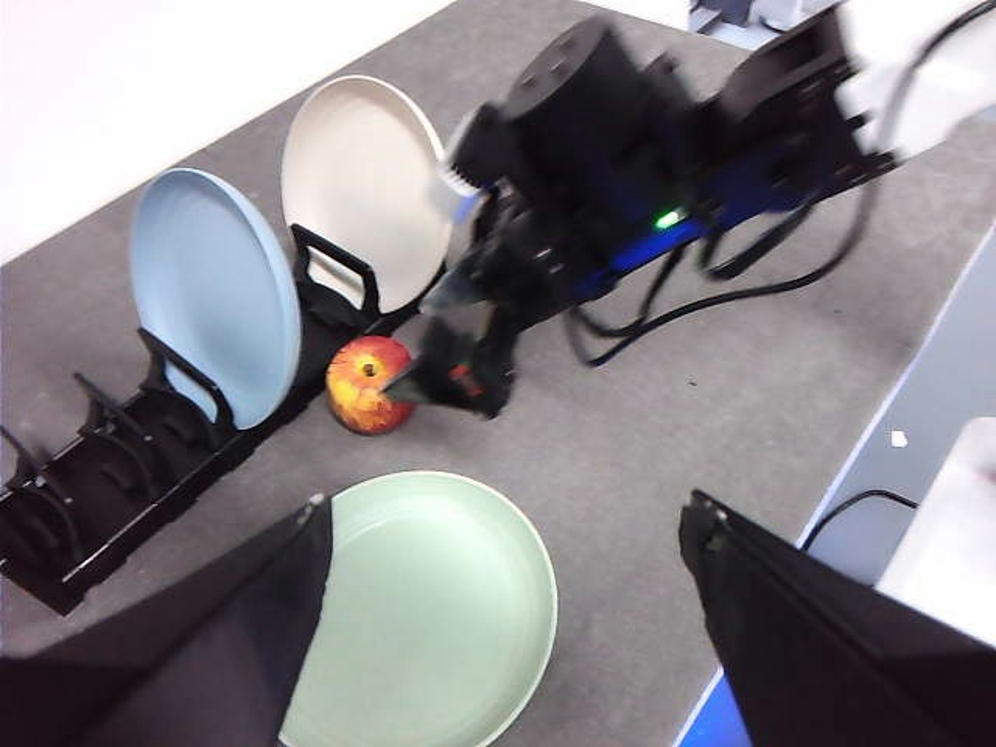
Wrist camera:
Where does the apple lie, in centimeters, relative to the point between the gripper's closed fingertips? Use camera axes x right, y up, z backward.
(-11.1, 3.4, -40.9)
